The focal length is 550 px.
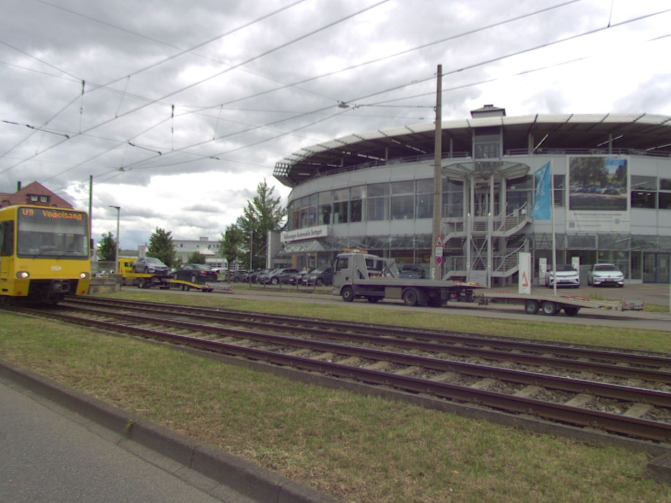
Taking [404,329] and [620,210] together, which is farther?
[620,210]

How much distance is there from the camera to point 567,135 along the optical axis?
4322 cm

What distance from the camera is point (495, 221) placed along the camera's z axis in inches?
1567

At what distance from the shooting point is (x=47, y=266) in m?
19.3

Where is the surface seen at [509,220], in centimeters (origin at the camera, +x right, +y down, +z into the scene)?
(1258, -216, 3913)

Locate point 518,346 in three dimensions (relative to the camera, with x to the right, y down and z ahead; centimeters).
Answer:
(362, 182, 1068)

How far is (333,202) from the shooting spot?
1993 inches

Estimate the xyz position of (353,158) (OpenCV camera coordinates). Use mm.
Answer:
(1781, -8769, 52848)

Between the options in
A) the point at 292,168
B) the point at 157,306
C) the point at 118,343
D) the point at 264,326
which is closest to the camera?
the point at 118,343

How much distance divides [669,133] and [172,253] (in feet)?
153

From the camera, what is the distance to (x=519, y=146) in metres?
47.8

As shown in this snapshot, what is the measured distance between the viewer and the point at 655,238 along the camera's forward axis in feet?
131

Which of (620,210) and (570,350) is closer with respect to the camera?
(570,350)

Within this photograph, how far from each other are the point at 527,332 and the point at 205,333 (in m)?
7.56

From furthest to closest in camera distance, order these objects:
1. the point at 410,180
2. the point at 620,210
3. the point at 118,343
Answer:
the point at 410,180 → the point at 620,210 → the point at 118,343

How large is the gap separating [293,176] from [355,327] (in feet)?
165

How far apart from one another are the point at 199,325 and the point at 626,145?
1671 inches

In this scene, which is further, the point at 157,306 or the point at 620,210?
the point at 620,210

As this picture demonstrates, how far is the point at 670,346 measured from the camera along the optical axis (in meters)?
10.1

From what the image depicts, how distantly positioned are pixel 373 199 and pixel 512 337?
1683 inches

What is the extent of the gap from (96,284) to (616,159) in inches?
1433

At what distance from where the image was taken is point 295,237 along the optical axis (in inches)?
2245

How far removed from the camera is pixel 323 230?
5021cm
